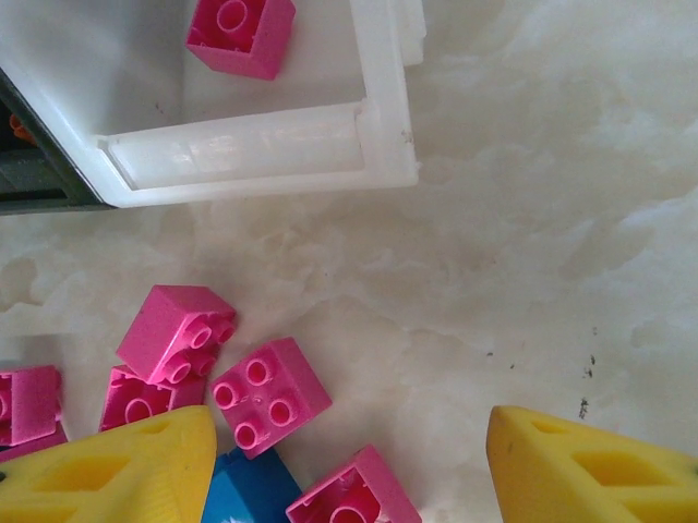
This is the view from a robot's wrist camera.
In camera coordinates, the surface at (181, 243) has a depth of 19 cm.
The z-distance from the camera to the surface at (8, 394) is 19 cm.
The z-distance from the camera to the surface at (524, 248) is 15 cm.
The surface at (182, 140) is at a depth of 14 cm.
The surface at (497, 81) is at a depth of 16 cm.
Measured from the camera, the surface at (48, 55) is 13 cm away.
